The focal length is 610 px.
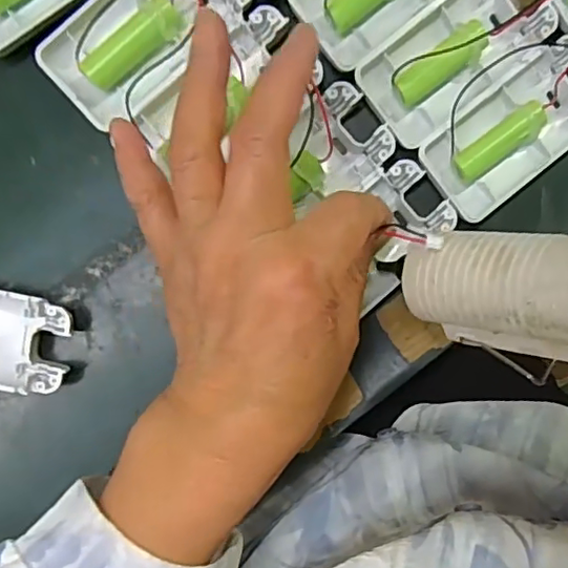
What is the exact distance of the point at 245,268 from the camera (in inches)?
9.02

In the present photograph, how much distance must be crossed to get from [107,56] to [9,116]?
0.055 m

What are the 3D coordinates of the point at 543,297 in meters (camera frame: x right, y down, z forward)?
(0.093, 0.005, 0.206)

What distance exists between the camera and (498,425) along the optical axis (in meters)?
0.360

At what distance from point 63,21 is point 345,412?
0.216 meters

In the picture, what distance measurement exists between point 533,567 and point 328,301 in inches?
5.40

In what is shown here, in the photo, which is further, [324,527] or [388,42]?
[324,527]

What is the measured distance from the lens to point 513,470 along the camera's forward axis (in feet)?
1.034

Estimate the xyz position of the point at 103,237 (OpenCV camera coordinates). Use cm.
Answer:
(-8.2, -2.0, 31.6)

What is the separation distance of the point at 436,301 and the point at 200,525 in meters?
0.130

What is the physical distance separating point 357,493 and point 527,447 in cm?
11.1

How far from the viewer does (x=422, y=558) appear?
22.8cm

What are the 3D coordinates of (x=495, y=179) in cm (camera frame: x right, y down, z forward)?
(10.5, -5.0, 29.3)

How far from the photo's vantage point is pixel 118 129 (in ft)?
0.870

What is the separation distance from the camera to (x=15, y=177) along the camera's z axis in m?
0.318

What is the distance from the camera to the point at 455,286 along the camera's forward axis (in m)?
0.236

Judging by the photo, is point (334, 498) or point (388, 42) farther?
point (334, 498)

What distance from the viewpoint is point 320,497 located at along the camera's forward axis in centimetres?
33.2

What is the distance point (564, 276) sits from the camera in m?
0.199

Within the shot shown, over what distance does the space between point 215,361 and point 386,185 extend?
12.4 centimetres
